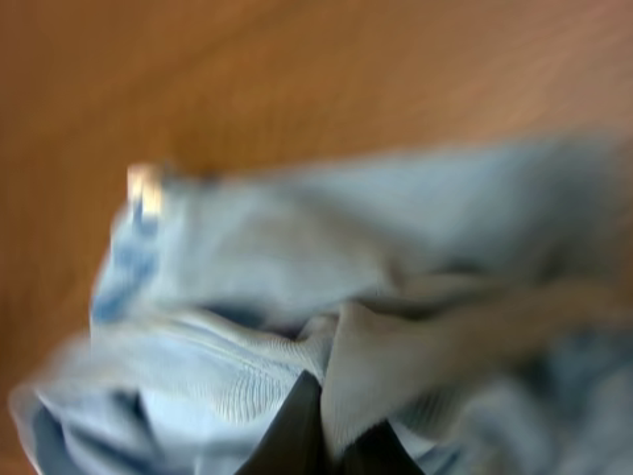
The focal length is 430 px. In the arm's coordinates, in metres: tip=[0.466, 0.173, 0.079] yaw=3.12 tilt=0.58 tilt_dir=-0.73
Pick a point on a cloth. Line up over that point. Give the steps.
Cloth: pixel (402, 275)
Where the gripper would land: (404, 328)
Offset right in the image ~ -0.005 m
Offset up in the image ~ 0.016 m
Image right, in the arm's axes = (cos(yaw), sin(yaw)) = (cos(3.12), sin(3.12)) = (-1.000, 0.022)
Image up, in the arm's axes = (-sin(yaw), cos(yaw)) = (-0.022, -1.000)
Move = offset right * image right + offset up * image up = -0.005 * (-1.000, 0.022) + 0.016 * (-0.022, -1.000) = (0.005, -0.016) m
Target = tip + move = (0.466, 0.173) + (0.005, -0.016) = (0.471, 0.157) m
Distance to move = sqrt(0.005**2 + (-0.016)**2) = 0.017 m
Lined up already (within 0.02 m)? 0.017 < 0.02, so yes
